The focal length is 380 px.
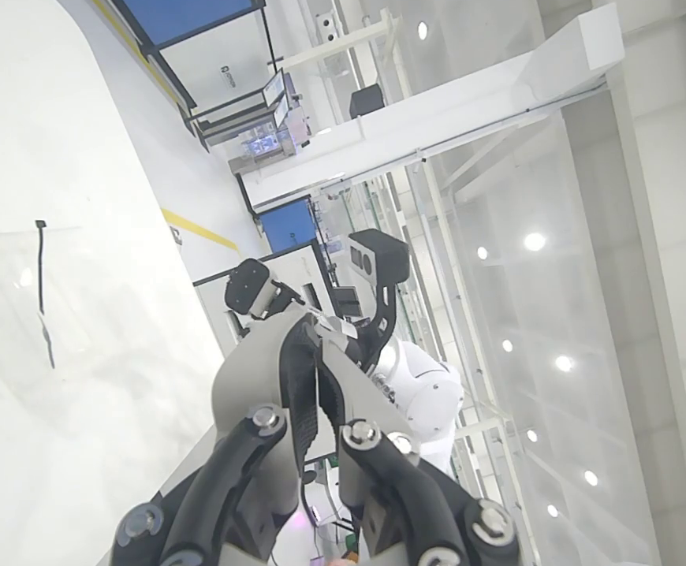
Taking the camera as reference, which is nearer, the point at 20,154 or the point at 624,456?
the point at 20,154

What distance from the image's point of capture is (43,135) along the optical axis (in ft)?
1.09

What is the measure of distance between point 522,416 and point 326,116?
15.556 ft

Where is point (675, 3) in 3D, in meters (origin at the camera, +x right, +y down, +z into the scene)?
(2.498, -2.094, 3.116)

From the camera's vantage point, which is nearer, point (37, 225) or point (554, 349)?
point (37, 225)

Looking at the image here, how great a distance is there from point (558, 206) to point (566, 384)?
75.82 inches

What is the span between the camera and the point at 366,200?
5.28 meters

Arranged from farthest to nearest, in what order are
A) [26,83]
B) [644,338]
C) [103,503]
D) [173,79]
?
[644,338] > [173,79] > [26,83] > [103,503]

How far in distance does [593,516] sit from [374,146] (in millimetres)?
4887

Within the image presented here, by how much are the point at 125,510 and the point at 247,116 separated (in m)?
3.76

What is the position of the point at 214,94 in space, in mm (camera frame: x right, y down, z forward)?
(-1134, -1620, 3288)

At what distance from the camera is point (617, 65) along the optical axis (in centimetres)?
316.3

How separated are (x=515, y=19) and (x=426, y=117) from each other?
42.33 inches

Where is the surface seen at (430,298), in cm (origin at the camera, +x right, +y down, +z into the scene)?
(126.7, 25.3, 533.9)

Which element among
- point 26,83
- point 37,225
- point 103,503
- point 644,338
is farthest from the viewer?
point 644,338

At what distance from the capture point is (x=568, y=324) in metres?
3.93

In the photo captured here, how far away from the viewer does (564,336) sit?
398.1 cm

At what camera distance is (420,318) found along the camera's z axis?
5339mm

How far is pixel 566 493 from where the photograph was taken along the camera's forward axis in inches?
171.18

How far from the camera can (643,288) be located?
11.085 ft

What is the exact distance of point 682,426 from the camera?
308.8 centimetres

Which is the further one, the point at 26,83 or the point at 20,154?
the point at 26,83

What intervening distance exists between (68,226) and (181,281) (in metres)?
0.19
